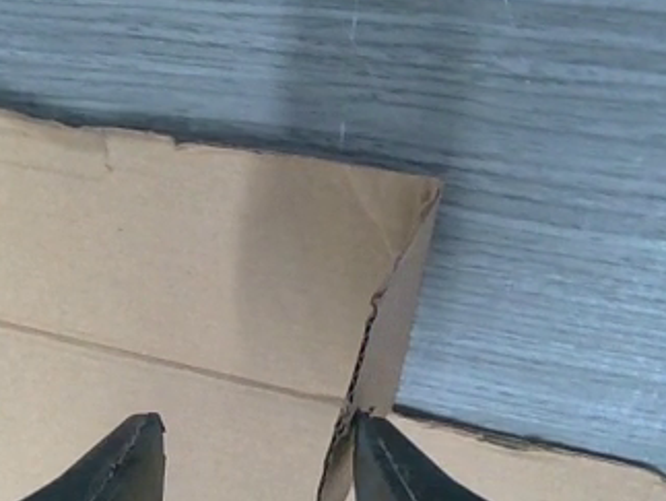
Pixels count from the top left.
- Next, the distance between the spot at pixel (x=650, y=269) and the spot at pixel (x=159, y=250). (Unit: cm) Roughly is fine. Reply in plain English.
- The straight-line distance between the spot at pixel (x=650, y=269) and the spot at pixel (x=159, y=250) is 11 centimeters.
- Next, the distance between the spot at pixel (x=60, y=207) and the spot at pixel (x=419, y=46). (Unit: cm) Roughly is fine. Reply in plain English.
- The straight-line distance between the spot at pixel (x=60, y=207) and the spot at pixel (x=419, y=46) is 9 centimeters.
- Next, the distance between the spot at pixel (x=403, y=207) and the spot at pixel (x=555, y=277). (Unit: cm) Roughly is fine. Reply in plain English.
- The straight-line distance between the spot at pixel (x=403, y=207) and the spot at pixel (x=555, y=277) is 4 centimeters.
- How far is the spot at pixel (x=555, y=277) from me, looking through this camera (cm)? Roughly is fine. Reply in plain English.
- In camera coordinates, the spot at pixel (x=555, y=277) has a depth of 18 centimeters.
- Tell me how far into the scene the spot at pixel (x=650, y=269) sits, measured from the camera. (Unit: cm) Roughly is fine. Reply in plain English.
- Along the camera's viewing axis, the spot at pixel (x=650, y=269) is 18 centimeters out.
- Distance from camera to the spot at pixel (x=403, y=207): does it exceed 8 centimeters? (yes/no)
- Yes
